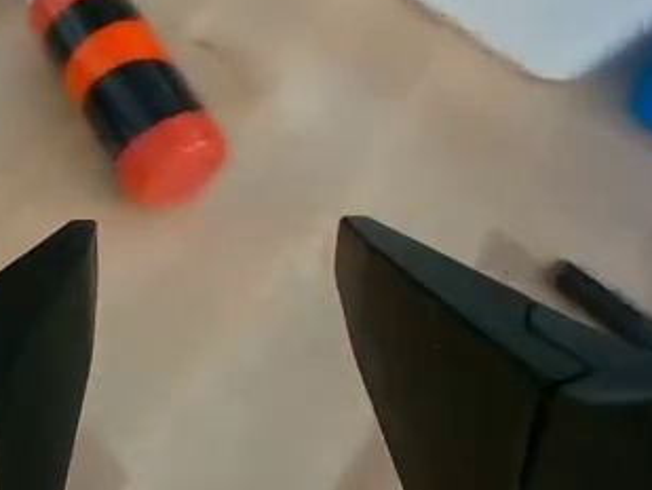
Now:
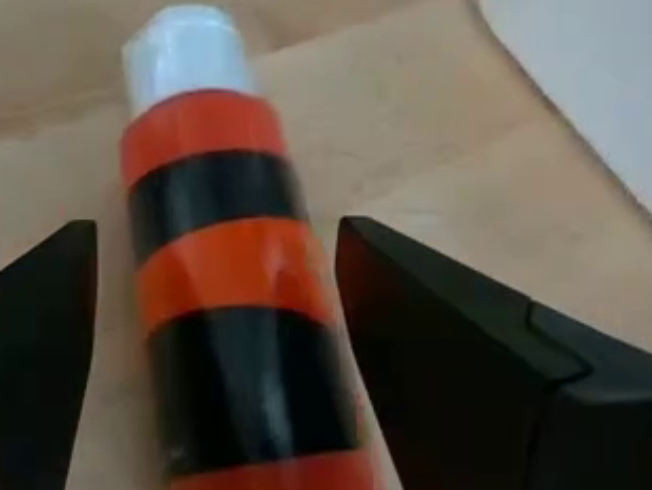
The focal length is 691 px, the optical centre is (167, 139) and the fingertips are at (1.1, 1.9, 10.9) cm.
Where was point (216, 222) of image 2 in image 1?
[90, 34]
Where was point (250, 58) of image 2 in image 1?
out of view
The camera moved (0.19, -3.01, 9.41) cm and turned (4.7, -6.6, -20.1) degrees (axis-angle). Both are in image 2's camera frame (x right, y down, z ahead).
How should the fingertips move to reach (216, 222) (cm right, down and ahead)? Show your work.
Match in image 1: (90, 34)
Lens distortion: small
Corrected for the turn = (90, 34) rotated by (-4.7, 6.6, 20.1) degrees = (199, 85)
Parallax in y = 85 - 222 = -137 px
Pixels from centre = 85 - 139 = -54 px
Depth = (focal length × move down - pixels from centre × move ahead) / parallax = (691 × (-3.01) - (-54) × 9.41) / (-137) = (-2079.91 - (-508.14)) / (-137) = -1571.77 / (-137) = 11.5 cm
Right of the camera = (x - centre x) × depth / focal length = (216 - 167) × 11.5 / 691 = 0.8 cm
Down from the camera = (y - centre y) × depth / focal length = (222 - 139) × 11.5 / 691 = 1.4 cm
From the fingertips = (right, down, depth) - fingertips = (0.8, 1.4, 11.5) - (1.1, 1.9, 10.9) = (-0.3, -0.5, 0.6) cm
Between the fingers? maybe
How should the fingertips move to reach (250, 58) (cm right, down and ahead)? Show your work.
Match in image 1: out of view, so can't triangulate
Depth by eye ≈ 18.0 cm
Right of the camera = (x - centre x) × depth / focal length = (250 - 167) × 18.0 / 691 = 2.2 cm
Down from the camera = (y - centre y) × depth / focal length = (58 - 139) × 18.0 / 691 = -2.1 cm
From the fingertips = (right, down, depth) - fingertips = (2.2, -2.1, 18.0) - (1.1, 1.9, 10.9) = (1.1, -4.0, 7.1) cm
Between the fingers? no
